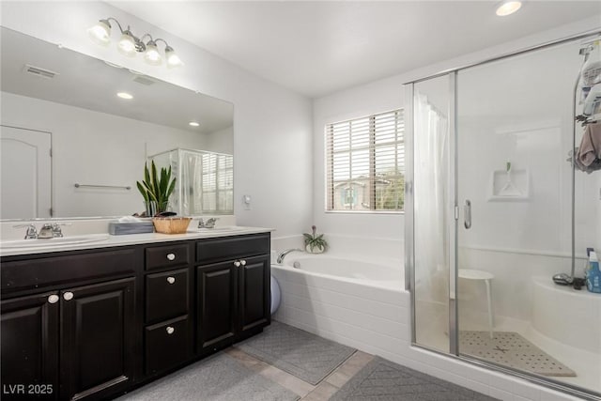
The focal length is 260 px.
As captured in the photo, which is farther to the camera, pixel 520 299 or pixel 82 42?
pixel 520 299

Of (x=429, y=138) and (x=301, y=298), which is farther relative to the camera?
(x=301, y=298)

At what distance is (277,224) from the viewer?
3086 millimetres

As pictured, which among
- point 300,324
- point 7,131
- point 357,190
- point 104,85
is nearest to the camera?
point 7,131

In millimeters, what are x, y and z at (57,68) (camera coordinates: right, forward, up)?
(-1526, 1649, 832)

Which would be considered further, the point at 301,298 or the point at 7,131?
the point at 301,298

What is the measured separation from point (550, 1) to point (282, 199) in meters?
2.73

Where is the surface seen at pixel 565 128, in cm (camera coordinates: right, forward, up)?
(205, 203, 56)

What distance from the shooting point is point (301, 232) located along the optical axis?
3414 millimetres

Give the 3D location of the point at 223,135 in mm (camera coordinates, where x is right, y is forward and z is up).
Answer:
(-735, 2521, 623)

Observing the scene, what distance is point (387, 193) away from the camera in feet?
9.94

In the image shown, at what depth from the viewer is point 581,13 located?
1958 millimetres

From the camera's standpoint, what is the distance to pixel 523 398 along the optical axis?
140cm

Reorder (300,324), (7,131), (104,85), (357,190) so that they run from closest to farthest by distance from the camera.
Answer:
(7,131)
(104,85)
(300,324)
(357,190)

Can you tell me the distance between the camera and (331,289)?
6.98ft

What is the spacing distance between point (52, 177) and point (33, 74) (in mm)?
621

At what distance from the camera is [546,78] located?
6.98ft

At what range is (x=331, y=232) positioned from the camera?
135 inches

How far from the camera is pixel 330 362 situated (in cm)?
181

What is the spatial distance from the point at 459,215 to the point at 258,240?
151cm

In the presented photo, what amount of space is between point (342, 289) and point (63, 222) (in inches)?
76.9

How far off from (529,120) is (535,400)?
2018 millimetres

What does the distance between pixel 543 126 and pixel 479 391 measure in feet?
6.70
